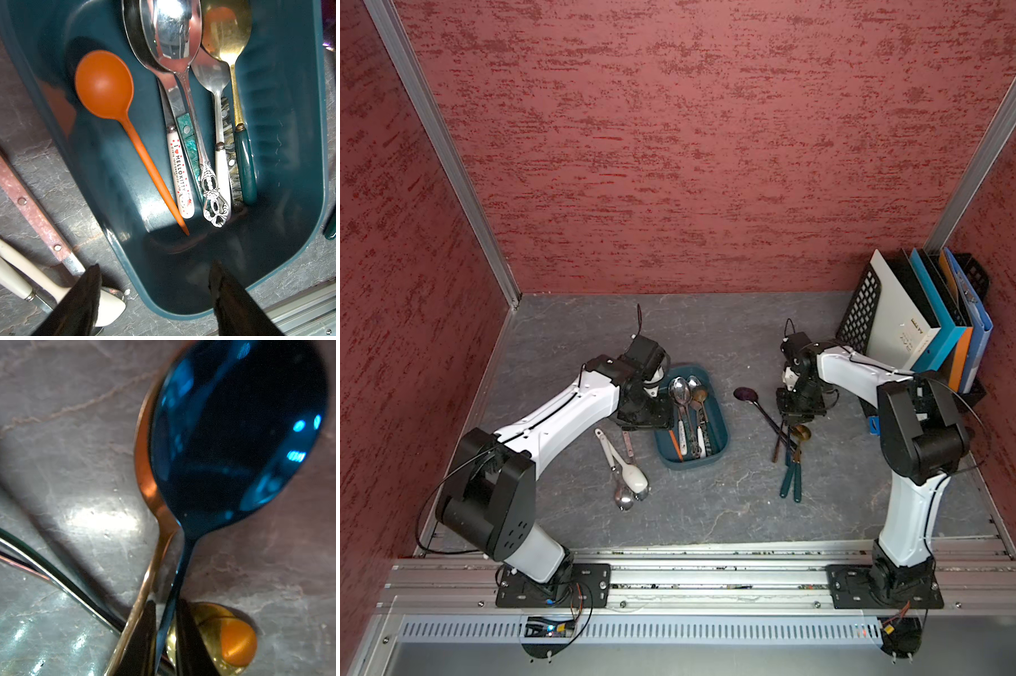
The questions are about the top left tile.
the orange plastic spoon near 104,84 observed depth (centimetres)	13.5
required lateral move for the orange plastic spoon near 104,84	left
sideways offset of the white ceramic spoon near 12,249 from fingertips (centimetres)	11.9 to the left
